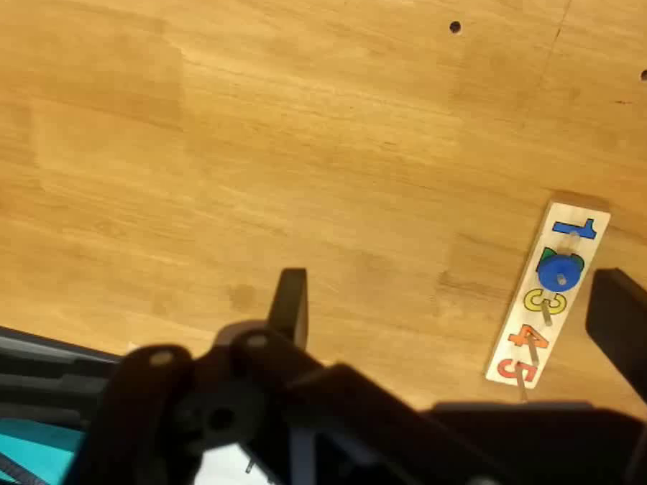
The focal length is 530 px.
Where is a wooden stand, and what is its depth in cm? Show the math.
Position in the image: (520, 315)
Edge pixels: (517, 285), (571, 305)
Size in the image = sqrt((571 - 517)^2 + (305 - 285)^2) = 58 px
Real size ≈ 5.7 cm
Distance = focal length * real size / size in the image = 530 * 5.7 / 58 = 52.1 cm
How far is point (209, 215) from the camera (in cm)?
54.3
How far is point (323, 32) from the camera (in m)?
0.447
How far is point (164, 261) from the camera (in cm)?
57.7
